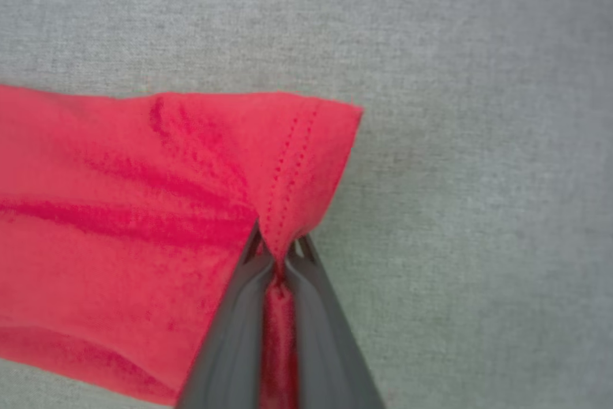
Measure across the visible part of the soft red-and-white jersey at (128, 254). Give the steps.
True span ≈ 13.5 cm
Edge pixels: (124, 395), (134, 98)
Span in pixels = √((134 - 124)² + (395 - 98)²) = 297 px
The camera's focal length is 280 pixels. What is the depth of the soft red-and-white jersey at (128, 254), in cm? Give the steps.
Depth = focal length × true span / span in pixels = 280 × 13.5 / 297 = 12.7 cm
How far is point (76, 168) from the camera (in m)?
0.12
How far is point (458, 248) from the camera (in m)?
0.12
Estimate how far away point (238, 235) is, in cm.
11.7
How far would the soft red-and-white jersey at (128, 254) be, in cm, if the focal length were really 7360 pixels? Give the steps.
Depth = focal length × true span / span in pixels = 7360 × 13.5 / 297 = 334.5 cm
